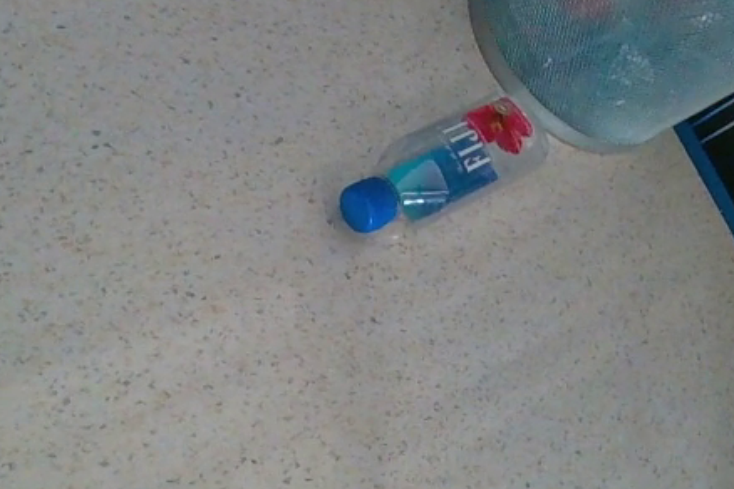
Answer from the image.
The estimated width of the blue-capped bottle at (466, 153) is 5.1 cm.
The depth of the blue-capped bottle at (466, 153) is 40.5 cm.
